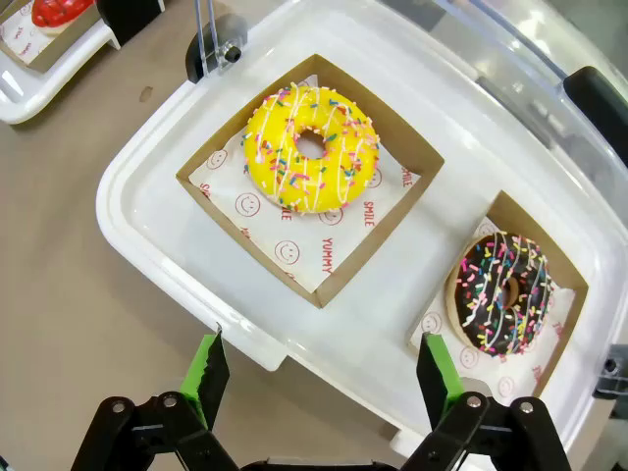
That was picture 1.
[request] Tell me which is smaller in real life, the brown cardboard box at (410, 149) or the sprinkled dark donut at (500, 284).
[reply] sprinkled dark donut
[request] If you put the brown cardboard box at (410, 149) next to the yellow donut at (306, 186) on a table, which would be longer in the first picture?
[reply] brown cardboard box
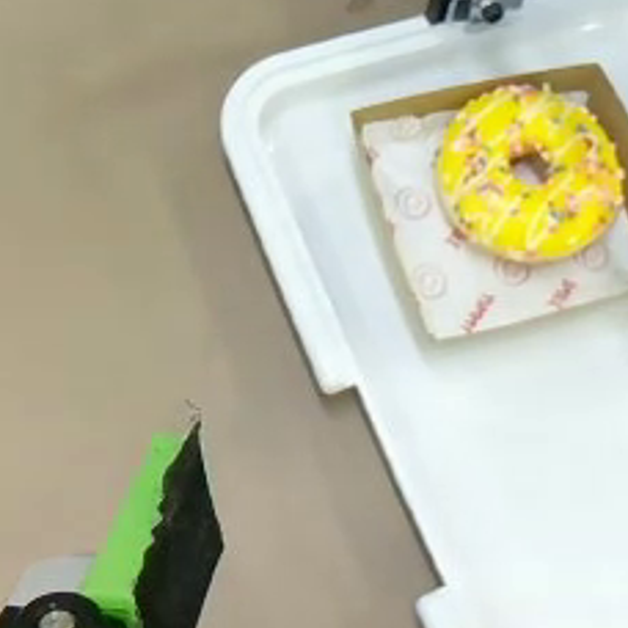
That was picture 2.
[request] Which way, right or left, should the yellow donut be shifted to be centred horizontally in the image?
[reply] left
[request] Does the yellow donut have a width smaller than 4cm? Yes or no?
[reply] No.
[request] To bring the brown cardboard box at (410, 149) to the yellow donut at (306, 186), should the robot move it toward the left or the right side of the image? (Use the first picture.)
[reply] left
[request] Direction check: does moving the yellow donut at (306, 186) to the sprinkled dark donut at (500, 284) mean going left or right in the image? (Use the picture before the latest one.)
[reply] right
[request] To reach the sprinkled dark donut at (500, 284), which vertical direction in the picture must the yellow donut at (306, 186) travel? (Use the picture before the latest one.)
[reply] down
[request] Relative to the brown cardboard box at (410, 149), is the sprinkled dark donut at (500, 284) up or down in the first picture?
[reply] down
